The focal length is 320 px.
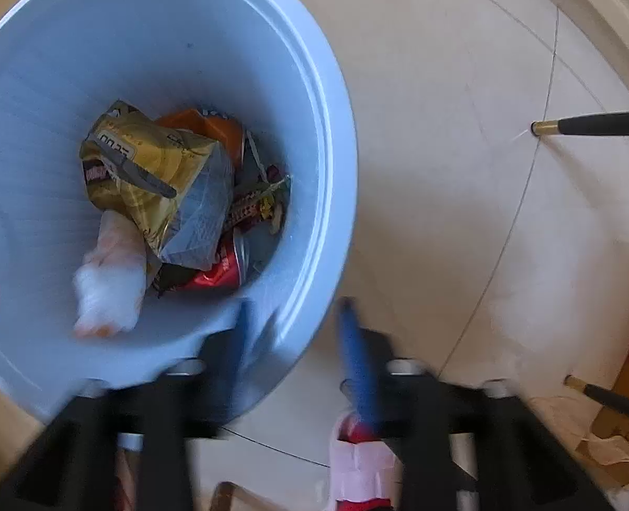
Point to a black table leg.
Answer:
(623,126)

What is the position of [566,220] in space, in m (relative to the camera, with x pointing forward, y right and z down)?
(0.401, 0.407, -0.043)

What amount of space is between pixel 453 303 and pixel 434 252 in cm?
7.4

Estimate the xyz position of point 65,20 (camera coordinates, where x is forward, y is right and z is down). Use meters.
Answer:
(0.095, -0.129, -0.120)

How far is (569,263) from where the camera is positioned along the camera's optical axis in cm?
40.9

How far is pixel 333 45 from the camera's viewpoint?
34.1cm

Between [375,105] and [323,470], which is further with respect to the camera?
[323,470]

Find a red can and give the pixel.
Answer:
(220, 275)

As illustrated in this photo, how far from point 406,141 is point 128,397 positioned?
37.7cm

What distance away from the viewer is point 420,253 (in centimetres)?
37.6

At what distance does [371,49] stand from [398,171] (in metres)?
0.17

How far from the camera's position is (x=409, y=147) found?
1.192 feet

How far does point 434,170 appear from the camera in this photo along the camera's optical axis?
369 millimetres

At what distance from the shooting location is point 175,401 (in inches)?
2.50

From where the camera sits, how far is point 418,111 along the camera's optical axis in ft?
1.19

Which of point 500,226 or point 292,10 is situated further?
point 500,226

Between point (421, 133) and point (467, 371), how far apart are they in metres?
0.33

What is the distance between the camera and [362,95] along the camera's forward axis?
353mm
